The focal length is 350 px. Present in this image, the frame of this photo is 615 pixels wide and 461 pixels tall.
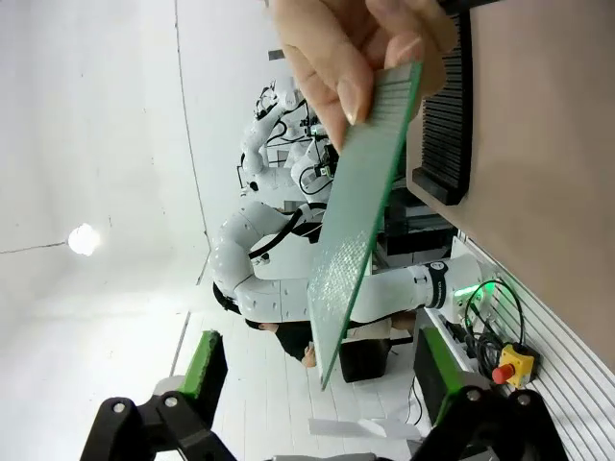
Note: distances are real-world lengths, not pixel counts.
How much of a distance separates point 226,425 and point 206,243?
329.9 cm

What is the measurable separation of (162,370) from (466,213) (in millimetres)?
3393

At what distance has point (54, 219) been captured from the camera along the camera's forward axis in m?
4.65

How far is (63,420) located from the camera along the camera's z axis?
2.46 metres

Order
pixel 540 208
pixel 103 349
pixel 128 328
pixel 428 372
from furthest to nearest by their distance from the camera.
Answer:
1. pixel 128 328
2. pixel 103 349
3. pixel 540 208
4. pixel 428 372

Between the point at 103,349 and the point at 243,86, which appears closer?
the point at 103,349

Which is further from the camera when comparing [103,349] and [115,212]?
[115,212]

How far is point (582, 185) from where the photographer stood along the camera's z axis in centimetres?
33.2

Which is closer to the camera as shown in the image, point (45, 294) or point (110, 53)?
point (110, 53)

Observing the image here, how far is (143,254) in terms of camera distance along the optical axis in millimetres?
5275

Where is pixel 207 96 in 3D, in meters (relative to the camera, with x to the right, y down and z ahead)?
(-1.392, -1.934, 4.332)

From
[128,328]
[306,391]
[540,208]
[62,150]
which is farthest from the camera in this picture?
[62,150]

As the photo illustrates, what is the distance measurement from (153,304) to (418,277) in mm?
4111

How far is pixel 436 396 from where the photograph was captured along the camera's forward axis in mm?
102

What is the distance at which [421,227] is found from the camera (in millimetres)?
2072

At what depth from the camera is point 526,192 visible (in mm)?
454

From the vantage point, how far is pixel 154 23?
3.67m

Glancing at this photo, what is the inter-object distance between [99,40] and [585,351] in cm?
548.1

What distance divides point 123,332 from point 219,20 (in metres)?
4.15

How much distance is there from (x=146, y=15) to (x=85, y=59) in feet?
3.54

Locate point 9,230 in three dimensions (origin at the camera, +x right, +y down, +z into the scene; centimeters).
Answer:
(-460.9, -10.6, 387.8)

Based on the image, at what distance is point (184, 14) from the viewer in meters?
3.70

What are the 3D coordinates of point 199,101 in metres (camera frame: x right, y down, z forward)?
(-1.501, -1.873, 4.339)
